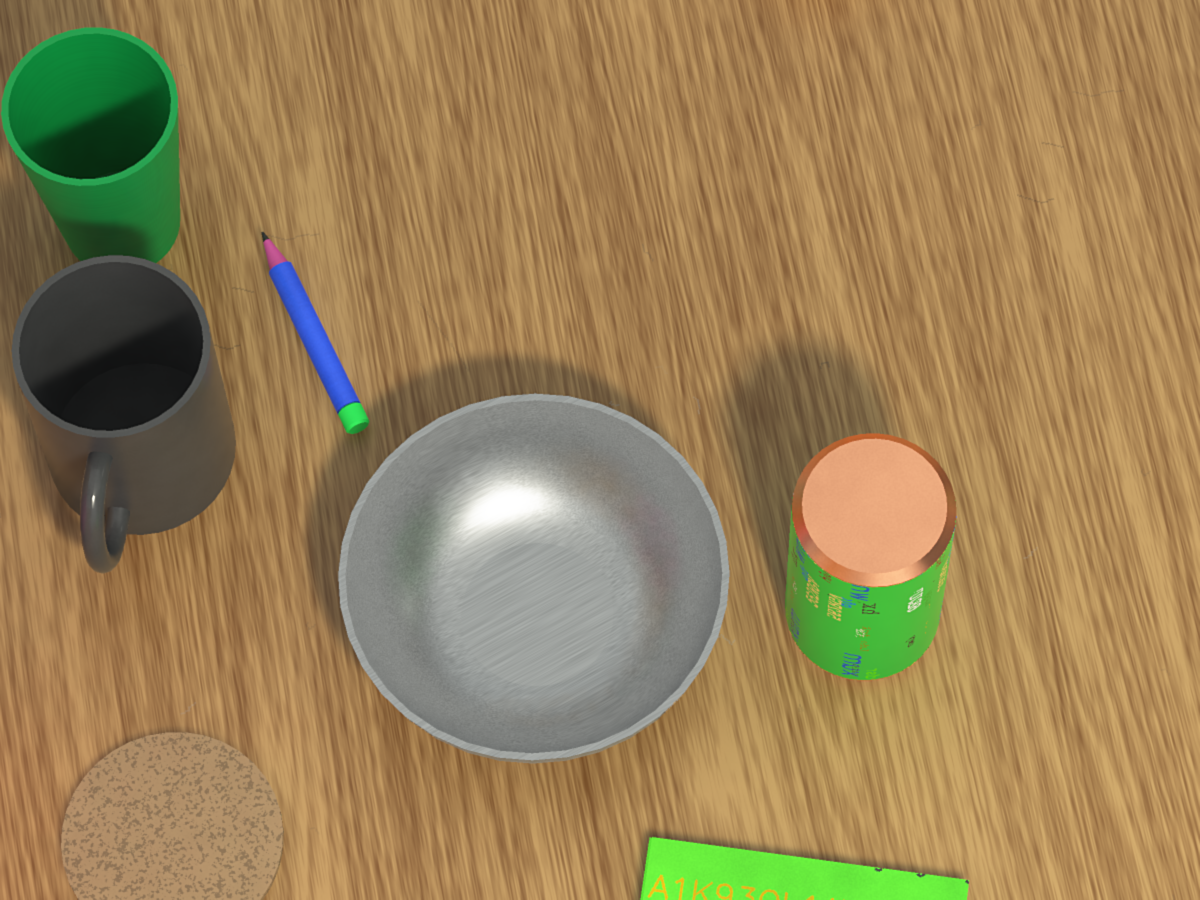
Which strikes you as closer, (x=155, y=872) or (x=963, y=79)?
(x=155, y=872)

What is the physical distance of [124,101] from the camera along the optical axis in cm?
185.9

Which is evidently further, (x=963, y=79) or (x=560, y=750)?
(x=963, y=79)

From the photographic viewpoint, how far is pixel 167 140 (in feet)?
5.889

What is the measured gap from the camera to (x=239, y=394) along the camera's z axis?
187.4 cm

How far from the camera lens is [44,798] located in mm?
1805

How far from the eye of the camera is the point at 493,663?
1.821m

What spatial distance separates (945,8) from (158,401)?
1.304ft

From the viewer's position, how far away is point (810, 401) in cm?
186.8

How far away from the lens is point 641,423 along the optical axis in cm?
180.9

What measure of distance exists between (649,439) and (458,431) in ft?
0.268

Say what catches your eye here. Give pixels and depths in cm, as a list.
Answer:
- bowl (534,578): 183.5 cm
- can (868,555): 171.0 cm

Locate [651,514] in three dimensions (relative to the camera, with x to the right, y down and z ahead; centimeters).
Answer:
(2.2, 2.7, 182.8)

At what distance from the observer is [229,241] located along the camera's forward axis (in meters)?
1.902

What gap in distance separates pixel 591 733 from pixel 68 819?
0.222m

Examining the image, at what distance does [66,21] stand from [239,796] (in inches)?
14.94

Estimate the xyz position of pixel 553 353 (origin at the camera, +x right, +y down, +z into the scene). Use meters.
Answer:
(-0.020, -0.042, 1.879)
